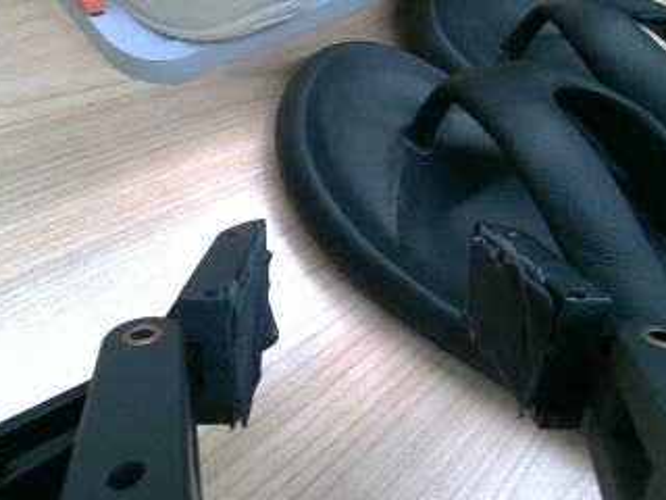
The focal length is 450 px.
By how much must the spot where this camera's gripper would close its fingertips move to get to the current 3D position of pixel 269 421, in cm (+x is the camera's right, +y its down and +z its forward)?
(-2.8, 5.2, 3.0)

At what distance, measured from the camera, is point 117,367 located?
6.3 cm

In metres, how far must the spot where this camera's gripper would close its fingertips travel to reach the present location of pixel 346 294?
0.06

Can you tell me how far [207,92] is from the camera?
0.19 m

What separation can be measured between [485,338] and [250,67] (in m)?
0.16

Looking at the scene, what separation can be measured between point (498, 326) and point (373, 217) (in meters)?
0.08

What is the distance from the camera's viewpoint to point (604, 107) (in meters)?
0.17

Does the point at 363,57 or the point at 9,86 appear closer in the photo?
the point at 9,86

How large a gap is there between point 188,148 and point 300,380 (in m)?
0.10

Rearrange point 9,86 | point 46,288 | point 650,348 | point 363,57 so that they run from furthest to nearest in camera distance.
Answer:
1. point 363,57
2. point 9,86
3. point 46,288
4. point 650,348

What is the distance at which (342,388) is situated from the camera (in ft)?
0.50

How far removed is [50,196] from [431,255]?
134 mm

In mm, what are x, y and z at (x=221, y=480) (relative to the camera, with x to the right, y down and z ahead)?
(-33, 67, 131)

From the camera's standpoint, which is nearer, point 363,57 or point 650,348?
point 650,348

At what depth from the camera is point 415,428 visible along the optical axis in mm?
155

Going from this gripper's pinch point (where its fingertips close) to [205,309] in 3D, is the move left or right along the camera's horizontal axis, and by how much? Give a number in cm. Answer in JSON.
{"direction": "left", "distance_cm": 2.9}

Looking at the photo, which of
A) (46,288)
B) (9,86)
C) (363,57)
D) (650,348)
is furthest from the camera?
(363,57)

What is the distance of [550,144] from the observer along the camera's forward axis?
14.3cm

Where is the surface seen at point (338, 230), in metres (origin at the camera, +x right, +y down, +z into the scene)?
(0.002, -0.007, 0.158)

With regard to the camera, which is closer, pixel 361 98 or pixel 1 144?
pixel 1 144

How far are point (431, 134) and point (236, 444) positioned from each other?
136 mm

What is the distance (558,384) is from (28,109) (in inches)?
7.25

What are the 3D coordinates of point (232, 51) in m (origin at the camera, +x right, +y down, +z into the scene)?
(-0.043, -0.085, 0.192)

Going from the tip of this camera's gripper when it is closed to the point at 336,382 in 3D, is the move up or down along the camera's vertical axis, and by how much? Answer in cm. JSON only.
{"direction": "down", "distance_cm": 4.3}

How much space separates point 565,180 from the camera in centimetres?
14.0

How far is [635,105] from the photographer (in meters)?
0.18

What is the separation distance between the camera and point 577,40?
189mm
